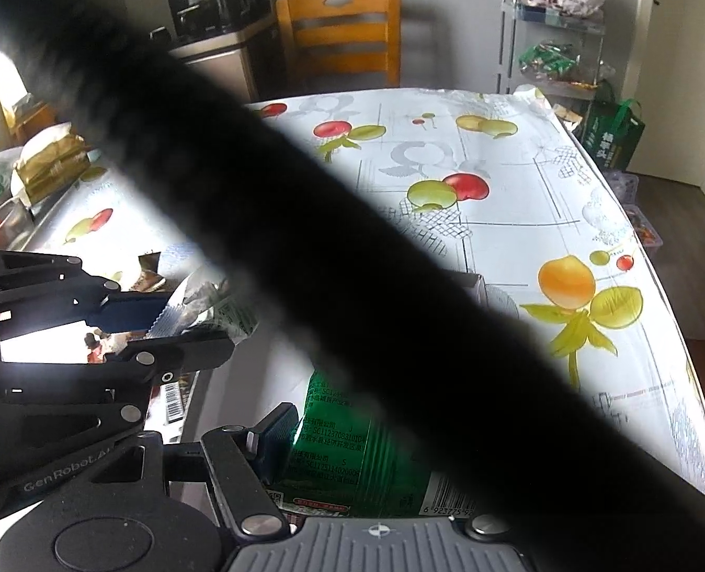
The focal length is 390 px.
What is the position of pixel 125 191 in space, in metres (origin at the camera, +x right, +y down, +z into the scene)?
(-0.359, -0.155, 0.528)

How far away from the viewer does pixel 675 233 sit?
4.346ft

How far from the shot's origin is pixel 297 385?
261 millimetres

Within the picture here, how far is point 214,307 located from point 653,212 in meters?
1.974

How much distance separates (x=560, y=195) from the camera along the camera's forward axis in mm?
376

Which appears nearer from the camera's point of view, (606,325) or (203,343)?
(203,343)

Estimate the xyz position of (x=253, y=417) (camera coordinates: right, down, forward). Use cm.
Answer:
(-7.0, 9.0, 25.4)

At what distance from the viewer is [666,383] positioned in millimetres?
208

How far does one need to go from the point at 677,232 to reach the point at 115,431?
6.612 feet

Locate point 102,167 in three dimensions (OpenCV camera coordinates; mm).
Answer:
(-480, -235, 610)

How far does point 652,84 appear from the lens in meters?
1.181

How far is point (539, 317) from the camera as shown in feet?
0.942

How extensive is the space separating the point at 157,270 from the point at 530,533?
0.392 m

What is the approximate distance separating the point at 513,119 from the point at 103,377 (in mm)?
581

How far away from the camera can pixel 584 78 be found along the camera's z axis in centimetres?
104.6

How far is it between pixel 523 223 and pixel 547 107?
271 mm

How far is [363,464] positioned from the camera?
4.00 inches

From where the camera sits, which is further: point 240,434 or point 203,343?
point 203,343

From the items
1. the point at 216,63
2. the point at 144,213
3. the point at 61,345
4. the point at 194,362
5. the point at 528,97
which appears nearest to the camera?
the point at 194,362

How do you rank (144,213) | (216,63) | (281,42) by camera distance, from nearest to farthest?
(144,213)
(216,63)
(281,42)

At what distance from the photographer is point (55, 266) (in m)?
0.143

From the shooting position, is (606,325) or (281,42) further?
(281,42)

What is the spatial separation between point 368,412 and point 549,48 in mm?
1450
